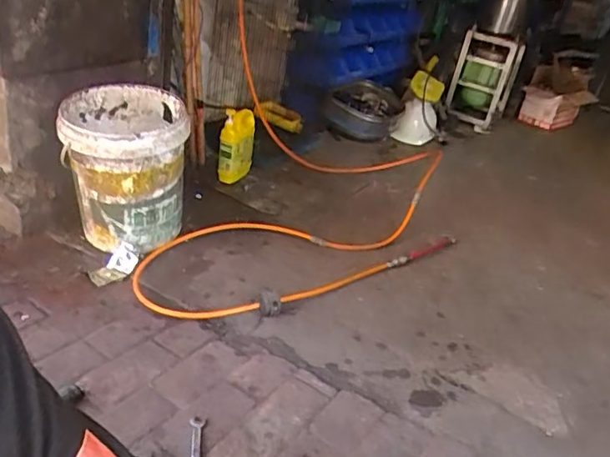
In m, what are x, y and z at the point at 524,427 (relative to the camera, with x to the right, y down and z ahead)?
(0.448, 0.406, 1.149)

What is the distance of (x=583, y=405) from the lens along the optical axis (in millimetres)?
1243

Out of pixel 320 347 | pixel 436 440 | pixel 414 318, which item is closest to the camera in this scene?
pixel 436 440

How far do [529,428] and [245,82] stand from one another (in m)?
1.56

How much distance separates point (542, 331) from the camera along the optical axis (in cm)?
139.3

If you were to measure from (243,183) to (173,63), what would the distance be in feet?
1.57

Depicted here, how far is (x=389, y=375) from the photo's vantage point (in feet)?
3.99

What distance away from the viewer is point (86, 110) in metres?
1.50

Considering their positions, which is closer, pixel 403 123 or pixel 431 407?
pixel 431 407

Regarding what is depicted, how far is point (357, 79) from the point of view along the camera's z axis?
90.13 inches

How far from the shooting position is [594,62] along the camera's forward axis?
2.55 m

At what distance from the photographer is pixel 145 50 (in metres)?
1.62

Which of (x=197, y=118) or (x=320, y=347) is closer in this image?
(x=320, y=347)

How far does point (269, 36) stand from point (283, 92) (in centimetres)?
35.9

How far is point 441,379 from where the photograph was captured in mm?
1201

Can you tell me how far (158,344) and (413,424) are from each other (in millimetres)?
562

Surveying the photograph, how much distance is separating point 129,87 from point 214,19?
0.80 meters

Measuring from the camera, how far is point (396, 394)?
1.17 meters

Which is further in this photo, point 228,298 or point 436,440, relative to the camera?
point 228,298

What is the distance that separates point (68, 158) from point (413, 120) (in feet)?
4.42

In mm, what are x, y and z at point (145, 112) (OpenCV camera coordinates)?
(-435, -315, 1539)

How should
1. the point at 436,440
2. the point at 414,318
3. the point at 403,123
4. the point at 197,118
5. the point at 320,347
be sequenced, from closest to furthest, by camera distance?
the point at 436,440 → the point at 320,347 → the point at 414,318 → the point at 197,118 → the point at 403,123

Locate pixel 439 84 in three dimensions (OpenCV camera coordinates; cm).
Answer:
(53.0, -56.8, 222.2)
